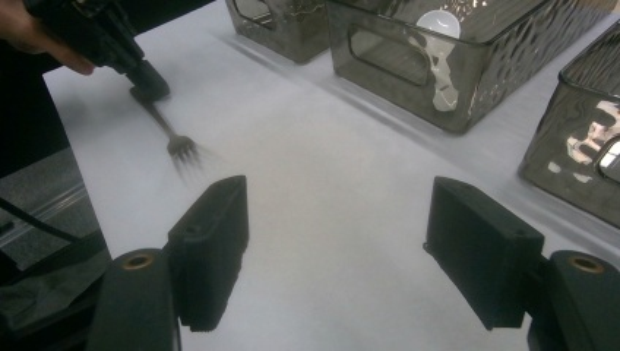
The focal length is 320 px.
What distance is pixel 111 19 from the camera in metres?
0.302

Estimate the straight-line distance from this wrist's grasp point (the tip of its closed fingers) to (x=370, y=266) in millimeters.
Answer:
97

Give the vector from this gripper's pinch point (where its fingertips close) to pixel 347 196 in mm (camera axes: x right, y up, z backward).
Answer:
(18, -8, -116)

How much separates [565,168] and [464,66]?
3.34 inches

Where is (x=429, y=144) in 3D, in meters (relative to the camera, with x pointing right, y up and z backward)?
(0.093, 0.025, -0.247)

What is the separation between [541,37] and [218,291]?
28.8 centimetres

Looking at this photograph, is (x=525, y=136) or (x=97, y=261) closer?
(x=525, y=136)

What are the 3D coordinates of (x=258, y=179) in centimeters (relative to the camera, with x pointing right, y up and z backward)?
(-4.1, -0.3, -25.2)

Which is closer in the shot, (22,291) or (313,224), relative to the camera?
(313,224)

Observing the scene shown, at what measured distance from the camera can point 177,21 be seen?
1.594 feet

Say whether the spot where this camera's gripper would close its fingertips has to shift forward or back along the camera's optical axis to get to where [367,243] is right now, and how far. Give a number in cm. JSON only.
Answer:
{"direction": "forward", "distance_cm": 9.0}

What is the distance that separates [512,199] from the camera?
8.07 inches

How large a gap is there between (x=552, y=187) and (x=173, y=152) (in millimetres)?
292

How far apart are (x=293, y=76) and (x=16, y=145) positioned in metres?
1.403

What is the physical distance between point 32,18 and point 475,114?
365 millimetres

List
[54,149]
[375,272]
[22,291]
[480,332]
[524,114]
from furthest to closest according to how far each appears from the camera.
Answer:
[54,149] > [22,291] > [524,114] > [375,272] > [480,332]

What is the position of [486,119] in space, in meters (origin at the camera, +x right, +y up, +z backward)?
(0.142, 0.046, -0.255)

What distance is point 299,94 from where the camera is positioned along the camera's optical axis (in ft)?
1.042

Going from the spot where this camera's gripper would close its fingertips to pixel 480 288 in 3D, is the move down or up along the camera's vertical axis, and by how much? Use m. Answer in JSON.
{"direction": "down", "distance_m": 0.021}

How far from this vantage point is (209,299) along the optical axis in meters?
0.070

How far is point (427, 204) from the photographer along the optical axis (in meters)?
0.213

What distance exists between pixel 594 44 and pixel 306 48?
0.241 m

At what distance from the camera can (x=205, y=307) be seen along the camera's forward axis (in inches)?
2.76

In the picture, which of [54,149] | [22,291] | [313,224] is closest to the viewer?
[313,224]

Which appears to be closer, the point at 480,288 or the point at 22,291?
the point at 480,288

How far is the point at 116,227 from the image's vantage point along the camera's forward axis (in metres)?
0.245

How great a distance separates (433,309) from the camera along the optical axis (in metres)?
0.171
